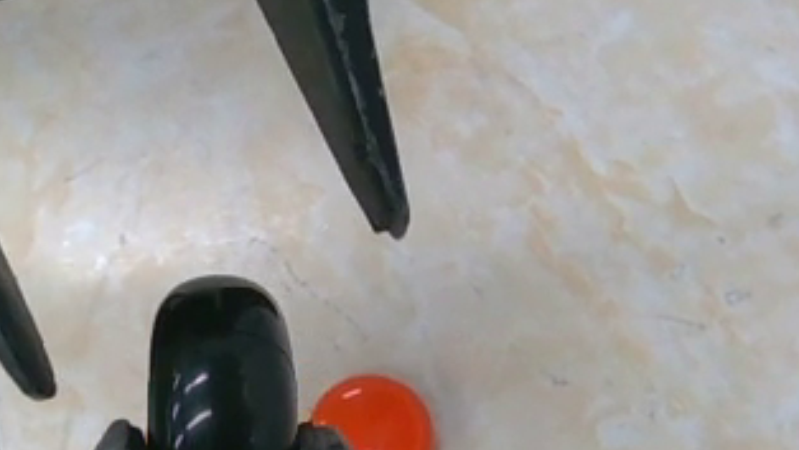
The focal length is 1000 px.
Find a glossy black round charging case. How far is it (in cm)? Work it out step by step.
Position in the image: (220, 418)
Opposite edges: (148, 444), (296, 444)
Span in the image = 296 − 148 = 148 px
Real span ≈ 1.9 cm
Depth = focal length × real span ÷ span in the image = 1000 × 1.9 ÷ 148 = 12.8 cm
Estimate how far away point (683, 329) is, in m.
0.398
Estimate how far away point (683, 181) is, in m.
0.419
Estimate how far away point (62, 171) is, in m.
0.460
